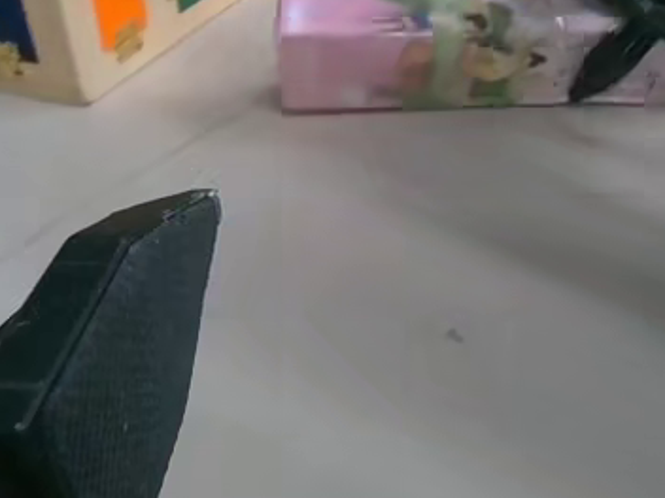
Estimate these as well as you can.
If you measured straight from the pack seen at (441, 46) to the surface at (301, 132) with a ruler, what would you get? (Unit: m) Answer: approx. 0.092 m
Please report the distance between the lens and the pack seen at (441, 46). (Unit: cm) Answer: approx. 38.8 cm
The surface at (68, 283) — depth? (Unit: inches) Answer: approx. 2.9 in
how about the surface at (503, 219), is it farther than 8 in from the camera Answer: yes
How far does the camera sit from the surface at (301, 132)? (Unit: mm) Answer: approx. 420 mm
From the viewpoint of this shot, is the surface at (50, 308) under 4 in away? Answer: yes
